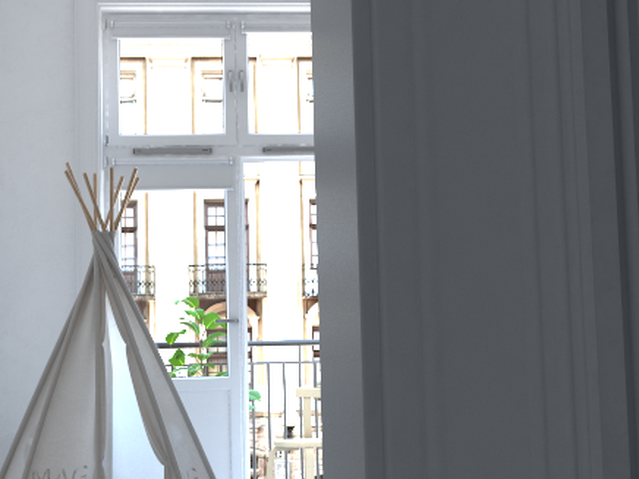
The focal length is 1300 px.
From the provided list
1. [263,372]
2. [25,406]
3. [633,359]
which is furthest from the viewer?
[263,372]

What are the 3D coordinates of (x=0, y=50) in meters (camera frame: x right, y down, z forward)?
(-1.47, -0.87, 5.95)

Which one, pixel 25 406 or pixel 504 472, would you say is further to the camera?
pixel 25 406

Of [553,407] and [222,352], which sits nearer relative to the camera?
[553,407]

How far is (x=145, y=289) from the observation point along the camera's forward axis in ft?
19.9

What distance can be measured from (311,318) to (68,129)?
22687mm

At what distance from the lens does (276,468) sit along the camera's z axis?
1103 inches

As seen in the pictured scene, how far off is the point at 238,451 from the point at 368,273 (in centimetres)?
545

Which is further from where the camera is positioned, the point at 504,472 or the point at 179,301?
the point at 179,301

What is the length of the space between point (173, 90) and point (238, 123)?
1.14ft

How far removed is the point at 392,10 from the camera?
67 cm

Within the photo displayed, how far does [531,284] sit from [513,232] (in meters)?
0.03

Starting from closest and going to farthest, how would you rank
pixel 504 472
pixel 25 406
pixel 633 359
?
pixel 504 472 < pixel 633 359 < pixel 25 406

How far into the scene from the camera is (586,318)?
2.16 ft

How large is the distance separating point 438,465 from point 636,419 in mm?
120

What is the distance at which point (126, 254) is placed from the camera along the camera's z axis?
6066 mm

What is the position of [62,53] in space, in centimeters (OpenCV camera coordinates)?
(-119, -86, 598)

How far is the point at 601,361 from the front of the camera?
0.72 m

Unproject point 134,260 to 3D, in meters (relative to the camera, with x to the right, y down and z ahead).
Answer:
(-0.87, 0.10, 6.07)

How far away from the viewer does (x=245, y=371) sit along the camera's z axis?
611 cm

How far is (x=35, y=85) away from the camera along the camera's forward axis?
19.5 ft

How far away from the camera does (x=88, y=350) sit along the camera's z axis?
513 cm

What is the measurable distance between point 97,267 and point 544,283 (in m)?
4.66
